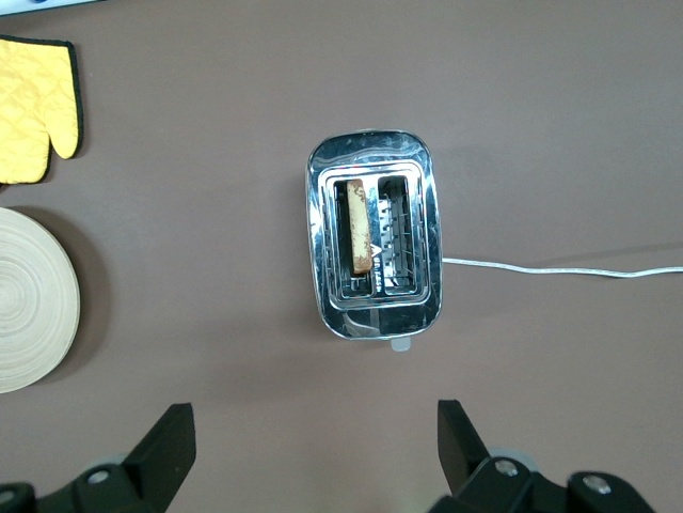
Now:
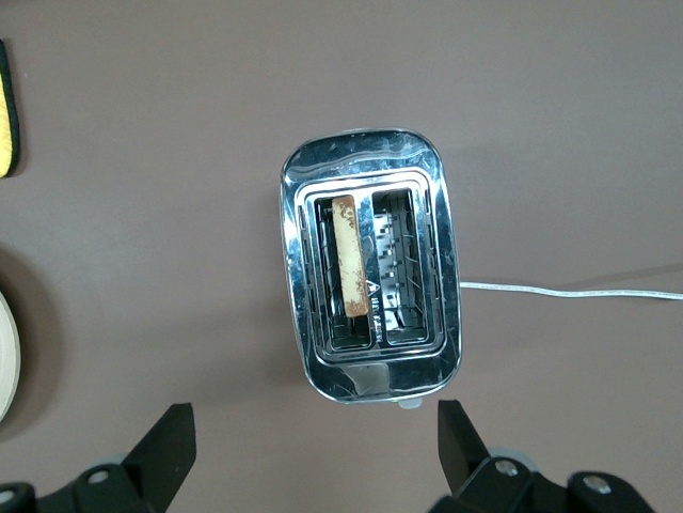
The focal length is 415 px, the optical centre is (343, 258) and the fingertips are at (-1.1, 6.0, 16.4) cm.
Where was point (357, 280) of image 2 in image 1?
[365, 240]
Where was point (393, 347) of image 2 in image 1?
[389, 296]
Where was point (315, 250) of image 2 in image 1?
[332, 221]
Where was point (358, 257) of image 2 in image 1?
[366, 223]
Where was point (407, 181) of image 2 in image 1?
[404, 170]
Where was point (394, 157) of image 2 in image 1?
[395, 153]
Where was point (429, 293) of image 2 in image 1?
[418, 256]
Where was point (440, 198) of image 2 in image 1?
[429, 184]
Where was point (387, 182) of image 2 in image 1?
[389, 170]
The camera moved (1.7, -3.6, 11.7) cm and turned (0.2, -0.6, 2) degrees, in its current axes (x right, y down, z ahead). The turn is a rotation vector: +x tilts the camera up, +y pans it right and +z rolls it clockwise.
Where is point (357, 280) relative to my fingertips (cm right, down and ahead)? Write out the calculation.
Same point in image 1: (365, 240)
Lens distortion: small
With the camera's turn undone = (365, 240) rotated by (-0.2, 0.6, -2) degrees = (369, 241)
Shift in y = 241 - 280 = -39 px
Pixels from centre = 241 - 258 = -17 px
Depth = (focal length × move down - pixels from centre × move ahead) / shift = (415 × (-3.6) - (-17) × 11.7) / (-39) = (-1494 - (-198.9)) / (-39) = -1295.1 / (-39) = 33.2 cm
Right of the camera = (x - centre x) × depth / focal length = (357 - 343) × 33.2 / 415 = 1.1 cm
Down from the camera = (y - centre y) × depth / focal length = (280 - 258) × 33.2 / 415 = 1.8 cm
Offset = (right, down, depth) - fingertips = (1.1, 1.8, 33.2) - (-1.1, 6.0, 16.4) = (2.2, -4.2, 16.8) cm
Between the fingers? no
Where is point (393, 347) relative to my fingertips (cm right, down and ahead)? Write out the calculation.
Same point in image 1: (389, 296)
Lens distortion: small
With the camera's turn undone = (389, 296) rotated by (-0.2, 0.6, -2) degrees = (395, 296)
Shift in y = 296 - 347 = -51 px
Pixels from centre = 296 - 258 = 38 px
Depth = (focal length × move down - pixels from centre × move ahead) / shift = (415 × (-3.6) - 38 × 11.7) / (-51) = (-1494 - 444.6) / (-51) = -1938.6 / (-51) = 38.0 cm
Right of the camera = (x - centre x) × depth / focal length = (393 - 343) × 38.0 / 415 = 4.6 cm
Down from the camera = (y - centre y) × depth / focal length = (347 - 258) × 38.0 / 415 = 8.1 cm
Offset = (right, down, depth) - fingertips = (4.6, 8.1, 38.0) - (-1.1, 6.0, 16.4) = (5.7, 2.1, 21.6) cm
Between the fingers? no
